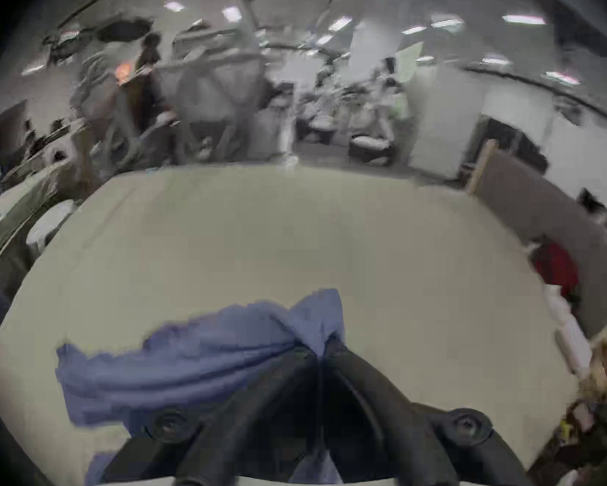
What is the distance between the camera and the spot at pixel [461, 184]? Round it.
It's roughly 295 cm from the lens.
What's the camera depth reading for the spot at pixel [253, 70]? Round it.
60 cm.
Determine whether the spot at pixel [352, 64] is positioned farther from the camera than the spot at pixel [293, 255].
yes
Compare the spot at pixel [327, 234] with the spot at pixel [354, 318]: which one is closer to the camera?
I'd say the spot at pixel [354, 318].
